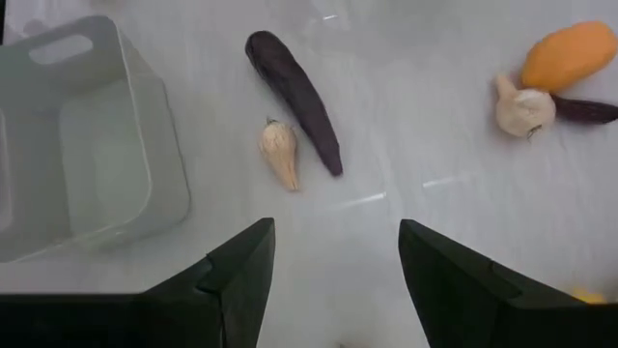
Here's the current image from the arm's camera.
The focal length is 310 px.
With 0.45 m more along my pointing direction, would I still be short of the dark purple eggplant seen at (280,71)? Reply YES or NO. NO
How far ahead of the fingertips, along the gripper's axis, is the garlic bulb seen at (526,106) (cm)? 16.8 cm
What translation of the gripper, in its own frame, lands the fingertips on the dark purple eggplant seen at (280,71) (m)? left: 0.039 m, up: 0.045 m, forward: 0.216 m
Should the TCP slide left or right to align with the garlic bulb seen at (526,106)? right
